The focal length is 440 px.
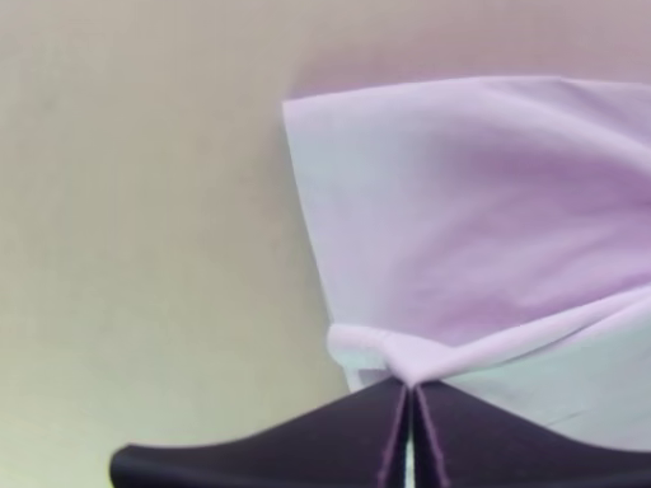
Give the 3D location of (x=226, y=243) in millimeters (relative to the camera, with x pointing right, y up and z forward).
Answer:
(-46, 1, 201)

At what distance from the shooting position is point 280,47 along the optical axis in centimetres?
18.8

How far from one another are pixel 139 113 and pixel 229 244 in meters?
0.08

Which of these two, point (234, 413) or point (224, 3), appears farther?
point (234, 413)

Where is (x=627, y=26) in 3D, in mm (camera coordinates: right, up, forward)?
(173, 138, 194)

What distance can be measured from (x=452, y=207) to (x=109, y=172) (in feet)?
0.55

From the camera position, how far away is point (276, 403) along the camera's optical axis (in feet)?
0.71

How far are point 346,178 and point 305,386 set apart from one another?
4.13 inches

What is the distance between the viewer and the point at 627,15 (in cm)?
19.3

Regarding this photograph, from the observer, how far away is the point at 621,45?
0.20 m

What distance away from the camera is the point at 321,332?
211mm

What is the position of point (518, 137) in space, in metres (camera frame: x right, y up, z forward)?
(0.094, 0.054, 0.198)

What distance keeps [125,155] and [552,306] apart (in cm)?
22.6

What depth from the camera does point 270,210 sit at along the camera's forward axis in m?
0.20

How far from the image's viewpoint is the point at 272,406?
8.48 inches

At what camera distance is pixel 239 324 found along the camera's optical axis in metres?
0.21

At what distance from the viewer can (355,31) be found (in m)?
0.19

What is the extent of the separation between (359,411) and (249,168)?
14.1 centimetres

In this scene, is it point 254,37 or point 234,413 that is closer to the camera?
point 254,37

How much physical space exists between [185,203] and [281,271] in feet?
0.18
